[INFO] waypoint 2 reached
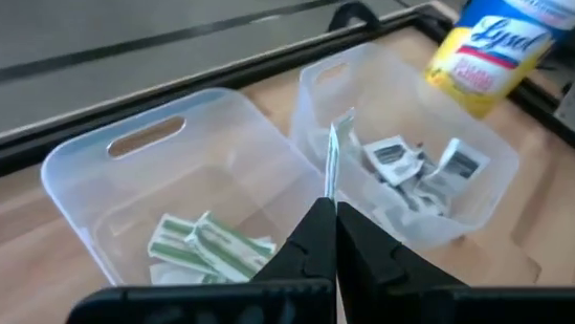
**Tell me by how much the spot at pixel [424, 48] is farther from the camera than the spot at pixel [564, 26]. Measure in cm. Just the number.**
23.3

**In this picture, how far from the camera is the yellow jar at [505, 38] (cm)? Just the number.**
35.3

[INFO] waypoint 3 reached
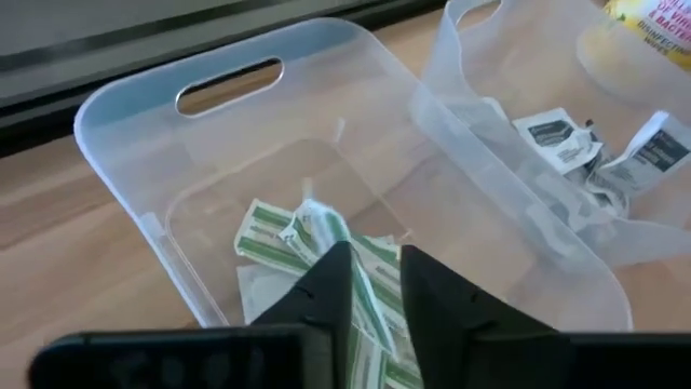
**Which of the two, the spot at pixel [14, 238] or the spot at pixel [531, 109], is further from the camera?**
spot at pixel [531, 109]

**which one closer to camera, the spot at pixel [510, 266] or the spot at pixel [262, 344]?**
spot at pixel [262, 344]

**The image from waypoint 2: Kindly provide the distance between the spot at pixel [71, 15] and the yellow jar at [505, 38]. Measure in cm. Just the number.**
193.5

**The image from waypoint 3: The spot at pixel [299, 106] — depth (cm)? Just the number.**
25.2

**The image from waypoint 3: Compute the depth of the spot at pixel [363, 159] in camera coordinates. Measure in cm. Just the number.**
24.3

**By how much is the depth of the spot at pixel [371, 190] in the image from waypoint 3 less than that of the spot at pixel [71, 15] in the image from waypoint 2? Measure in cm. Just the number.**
144.8

